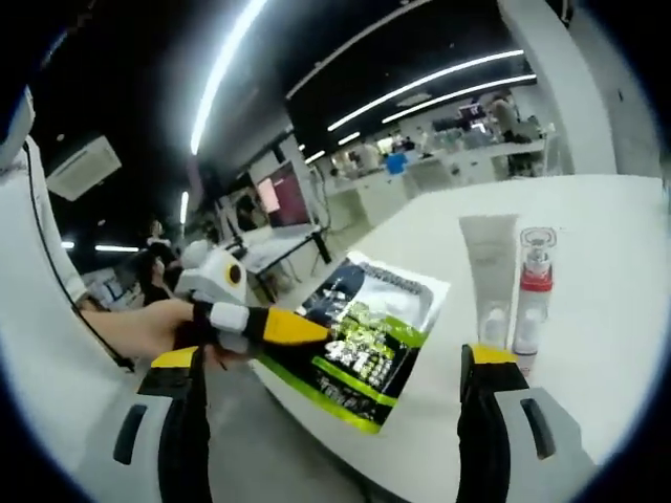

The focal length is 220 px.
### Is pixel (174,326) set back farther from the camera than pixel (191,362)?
Yes

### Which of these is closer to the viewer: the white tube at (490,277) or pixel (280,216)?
The white tube at (490,277)

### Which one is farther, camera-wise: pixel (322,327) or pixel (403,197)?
Pixel (403,197)

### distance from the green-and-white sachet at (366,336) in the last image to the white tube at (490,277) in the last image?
Approximately 5.6 inches

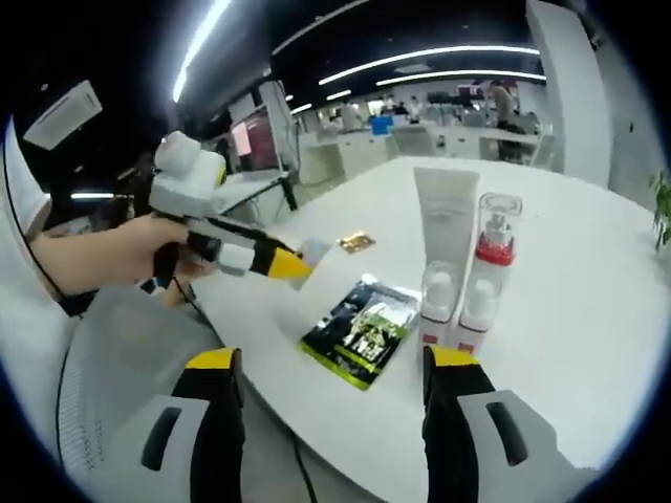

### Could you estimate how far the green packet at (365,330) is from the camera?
Approximately 10.7 inches

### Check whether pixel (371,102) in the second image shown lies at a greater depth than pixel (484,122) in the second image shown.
Yes

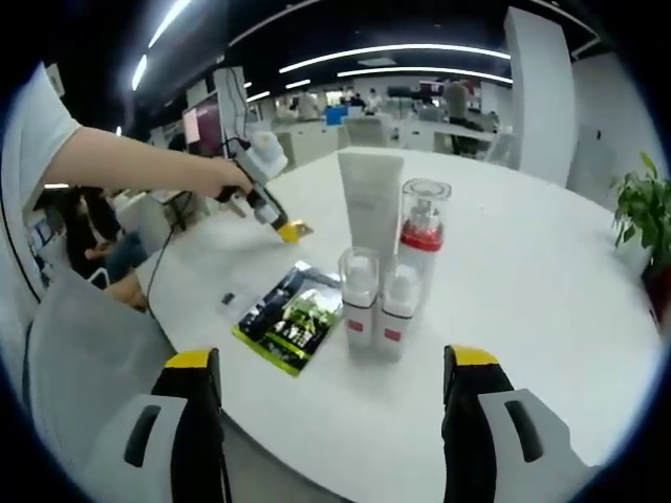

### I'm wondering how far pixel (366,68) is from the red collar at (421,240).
Approximately 214.8 inches

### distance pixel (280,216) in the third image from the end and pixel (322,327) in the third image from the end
Approximately 29.7 inches

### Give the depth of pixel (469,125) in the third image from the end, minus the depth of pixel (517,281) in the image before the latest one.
129.8 inches

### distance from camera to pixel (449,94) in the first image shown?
Approximately 136.0 inches

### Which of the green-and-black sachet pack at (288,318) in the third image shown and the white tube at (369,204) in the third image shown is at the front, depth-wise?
The white tube

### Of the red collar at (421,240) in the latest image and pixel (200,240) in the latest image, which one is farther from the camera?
Pixel (200,240) in the latest image

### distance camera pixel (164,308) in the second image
Approximately 10.9 inches

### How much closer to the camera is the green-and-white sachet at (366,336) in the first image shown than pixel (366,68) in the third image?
138.4 inches

